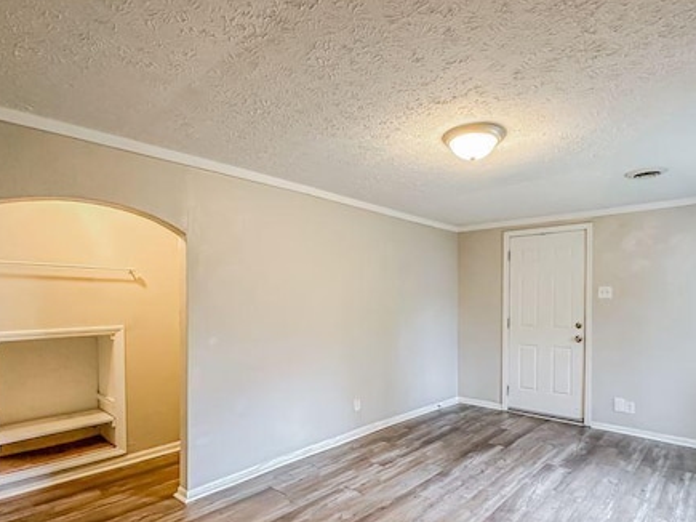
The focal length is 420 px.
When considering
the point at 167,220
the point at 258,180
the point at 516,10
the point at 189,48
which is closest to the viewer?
the point at 516,10

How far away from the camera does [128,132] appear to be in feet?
8.62

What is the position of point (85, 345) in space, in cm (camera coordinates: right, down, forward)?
(-244, 82, 396)

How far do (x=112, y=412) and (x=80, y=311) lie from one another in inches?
36.4

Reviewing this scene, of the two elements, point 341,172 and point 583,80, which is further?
point 341,172

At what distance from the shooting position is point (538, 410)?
15.3 feet

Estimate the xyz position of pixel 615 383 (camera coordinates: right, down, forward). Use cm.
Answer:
(283, 131, 415)

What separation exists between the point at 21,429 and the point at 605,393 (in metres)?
5.43

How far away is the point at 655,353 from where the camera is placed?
12.9ft

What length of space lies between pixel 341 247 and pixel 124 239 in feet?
6.35

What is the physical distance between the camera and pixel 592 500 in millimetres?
2665

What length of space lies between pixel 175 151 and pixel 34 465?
8.71ft

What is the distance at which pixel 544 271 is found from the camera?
4.78 meters

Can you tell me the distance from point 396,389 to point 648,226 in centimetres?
309

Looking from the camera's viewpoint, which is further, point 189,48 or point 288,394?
point 288,394

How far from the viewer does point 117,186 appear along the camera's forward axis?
2.70 metres

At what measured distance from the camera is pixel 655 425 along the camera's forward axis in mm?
3855

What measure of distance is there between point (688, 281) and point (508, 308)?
180 centimetres

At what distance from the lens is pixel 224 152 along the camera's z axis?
295 centimetres

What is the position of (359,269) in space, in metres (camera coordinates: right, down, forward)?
(0.13, 0.12, 4.25)

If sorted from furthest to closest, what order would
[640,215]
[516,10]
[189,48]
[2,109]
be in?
[640,215] > [2,109] > [189,48] > [516,10]

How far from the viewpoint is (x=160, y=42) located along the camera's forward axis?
5.74 feet
